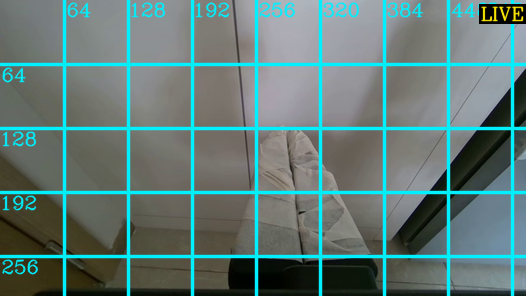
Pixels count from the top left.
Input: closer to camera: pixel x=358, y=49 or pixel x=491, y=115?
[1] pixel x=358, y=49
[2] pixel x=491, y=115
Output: 1
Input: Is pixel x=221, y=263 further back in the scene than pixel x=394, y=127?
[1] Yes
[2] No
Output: 1
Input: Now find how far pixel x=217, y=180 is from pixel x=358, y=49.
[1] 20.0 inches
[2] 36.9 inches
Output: 1
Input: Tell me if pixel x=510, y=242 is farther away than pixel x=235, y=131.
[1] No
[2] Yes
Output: 2
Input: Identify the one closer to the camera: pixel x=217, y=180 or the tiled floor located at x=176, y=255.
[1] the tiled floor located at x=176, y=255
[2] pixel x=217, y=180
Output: 2
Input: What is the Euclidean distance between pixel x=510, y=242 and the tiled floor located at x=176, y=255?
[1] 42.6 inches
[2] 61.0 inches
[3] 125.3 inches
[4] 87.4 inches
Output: 1
